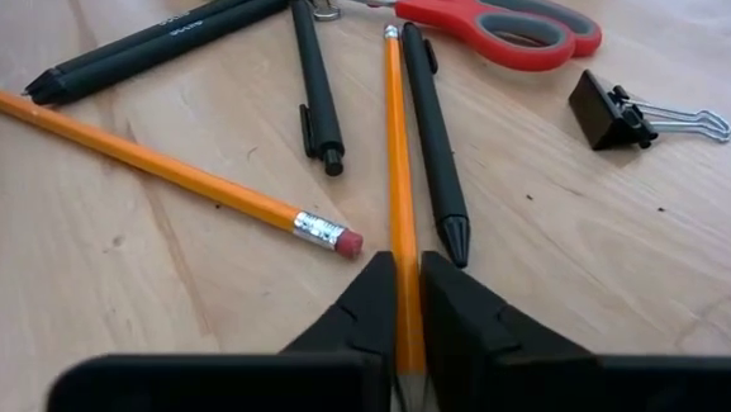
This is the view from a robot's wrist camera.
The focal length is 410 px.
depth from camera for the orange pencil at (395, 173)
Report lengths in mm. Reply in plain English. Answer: The orange pencil at (395, 173) has a depth from the camera of 115 mm.
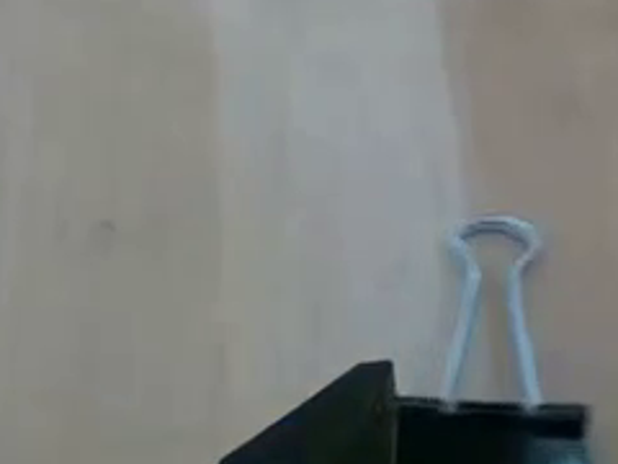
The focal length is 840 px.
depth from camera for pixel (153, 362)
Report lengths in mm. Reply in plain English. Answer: Pixel (153, 362) has a depth from the camera of 148 mm.
